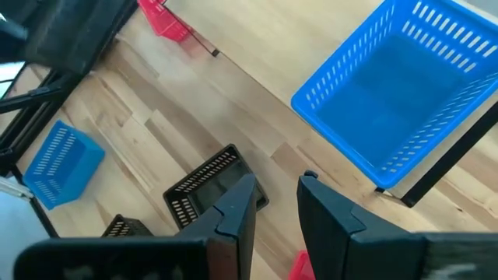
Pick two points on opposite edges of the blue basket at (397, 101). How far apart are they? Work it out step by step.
Real size ≈ 11.6 cm
Edges: (357, 28), (457, 126)
Size in the image = √((457 - 357)² + (126 - 28)²) = 140 px
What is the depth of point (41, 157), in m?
0.523
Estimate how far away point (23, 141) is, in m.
0.607
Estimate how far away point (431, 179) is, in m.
0.216
